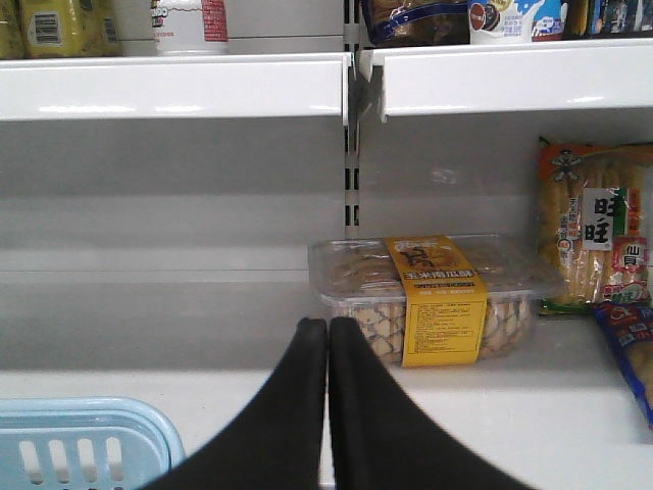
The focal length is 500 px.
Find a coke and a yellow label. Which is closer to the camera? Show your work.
Coke: pixel (190, 27), depth ≈ 34.4 cm
Yellow label: pixel (438, 296), depth ≈ 45.1 cm
Comparison: 34.4 < 45.1
Closer to the camera: coke
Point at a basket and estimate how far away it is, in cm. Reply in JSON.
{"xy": [91, 424], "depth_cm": 30.8}
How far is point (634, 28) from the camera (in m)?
0.300
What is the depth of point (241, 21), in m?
0.586
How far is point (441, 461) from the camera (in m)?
0.063
